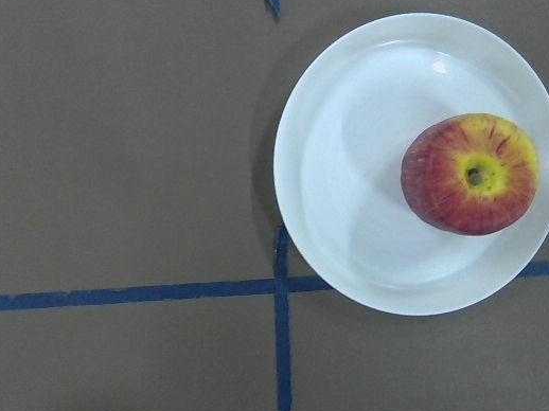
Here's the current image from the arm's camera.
Relative to the camera, pixel (153, 179) sits at a depth of 308 millimetres.
Pixel (152, 23) and pixel (457, 283) sit about 254 millimetres from each other.
A straight line from pixel (75, 129) to pixel (190, 337) would be 149 millimetres long.
Pixel (190, 337) sits 313 millimetres from the camera.
